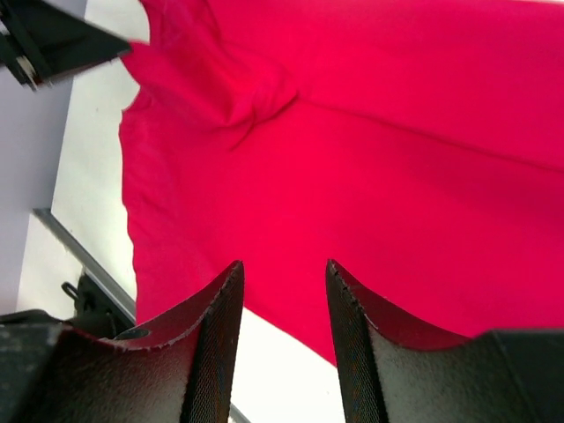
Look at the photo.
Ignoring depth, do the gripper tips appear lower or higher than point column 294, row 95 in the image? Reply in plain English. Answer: In the image, the gripper tips appear lower than point column 294, row 95.
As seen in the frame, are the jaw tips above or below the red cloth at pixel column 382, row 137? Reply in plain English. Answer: The jaw tips appear below the red cloth at pixel column 382, row 137 in the frame.
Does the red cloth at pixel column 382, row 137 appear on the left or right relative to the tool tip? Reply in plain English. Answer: The red cloth? right.
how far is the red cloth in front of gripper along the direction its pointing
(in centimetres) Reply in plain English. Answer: Around 16.9 centimetres to go.
